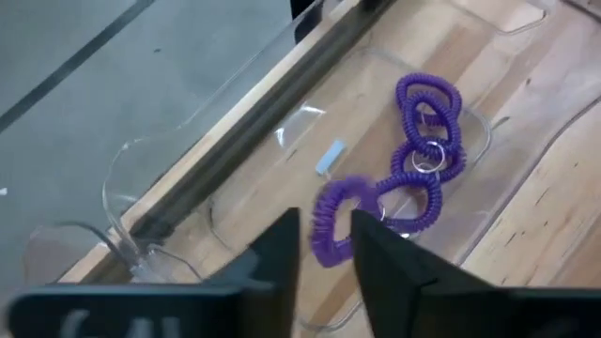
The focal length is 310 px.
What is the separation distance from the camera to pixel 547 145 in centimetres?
25.1

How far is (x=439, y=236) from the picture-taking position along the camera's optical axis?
0.236 m

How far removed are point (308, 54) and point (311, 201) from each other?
0.442 feet

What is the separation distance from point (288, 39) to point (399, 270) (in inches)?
11.22

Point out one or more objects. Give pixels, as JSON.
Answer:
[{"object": "blurred purple keychain", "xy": [338, 221]}]

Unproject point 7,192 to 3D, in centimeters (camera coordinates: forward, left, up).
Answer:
(28.2, 27.8, -1.9)

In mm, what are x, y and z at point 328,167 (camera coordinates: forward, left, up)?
(257, -21, 4)

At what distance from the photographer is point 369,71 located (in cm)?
28.2

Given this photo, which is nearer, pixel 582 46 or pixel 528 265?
pixel 528 265

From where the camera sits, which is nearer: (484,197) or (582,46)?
(484,197)

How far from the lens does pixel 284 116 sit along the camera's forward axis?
0.902 feet

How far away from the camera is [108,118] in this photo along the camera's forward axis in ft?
0.993

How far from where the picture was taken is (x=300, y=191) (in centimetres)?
25.3

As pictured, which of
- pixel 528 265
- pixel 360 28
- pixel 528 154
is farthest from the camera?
pixel 360 28

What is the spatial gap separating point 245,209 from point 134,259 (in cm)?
9.7

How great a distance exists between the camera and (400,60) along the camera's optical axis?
284mm

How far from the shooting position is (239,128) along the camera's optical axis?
265 millimetres

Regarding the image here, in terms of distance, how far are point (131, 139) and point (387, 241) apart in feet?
0.947
